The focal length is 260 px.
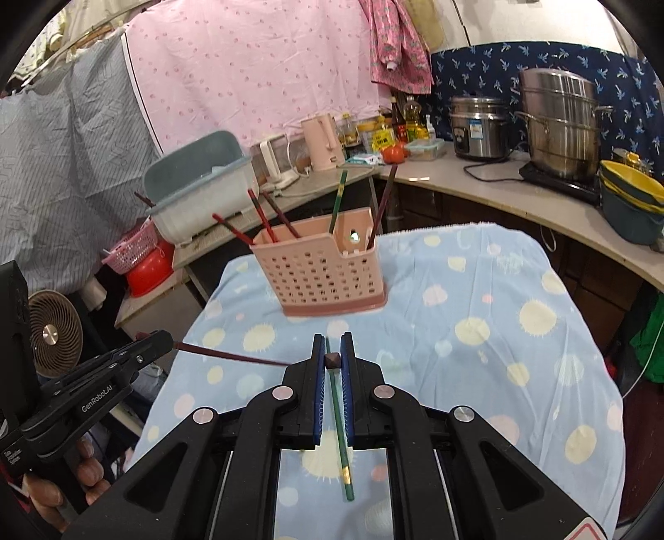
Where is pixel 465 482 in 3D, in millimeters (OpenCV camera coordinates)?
(33, 51, 43)

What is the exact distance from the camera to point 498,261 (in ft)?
1.262

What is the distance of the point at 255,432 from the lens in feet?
0.191

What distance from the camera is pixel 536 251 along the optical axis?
0.363 metres

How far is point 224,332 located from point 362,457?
13.60 inches

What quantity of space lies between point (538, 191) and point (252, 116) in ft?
3.580

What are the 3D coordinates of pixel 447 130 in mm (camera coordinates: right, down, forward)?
(633, -827, 1154)

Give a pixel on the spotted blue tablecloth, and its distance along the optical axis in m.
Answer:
[477,332], 0.307 m

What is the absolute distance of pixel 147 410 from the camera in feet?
2.350

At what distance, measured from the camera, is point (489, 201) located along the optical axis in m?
0.557

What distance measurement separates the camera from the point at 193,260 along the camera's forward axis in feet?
2.289

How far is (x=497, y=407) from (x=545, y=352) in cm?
10.5

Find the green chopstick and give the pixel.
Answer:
(339, 420)

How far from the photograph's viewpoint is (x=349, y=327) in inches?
15.46

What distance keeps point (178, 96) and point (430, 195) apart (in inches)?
42.79

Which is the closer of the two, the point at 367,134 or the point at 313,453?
the point at 313,453

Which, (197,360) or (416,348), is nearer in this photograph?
(416,348)

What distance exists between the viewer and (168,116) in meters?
0.718

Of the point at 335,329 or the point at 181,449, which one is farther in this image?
the point at 335,329

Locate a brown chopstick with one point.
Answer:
(332, 360)
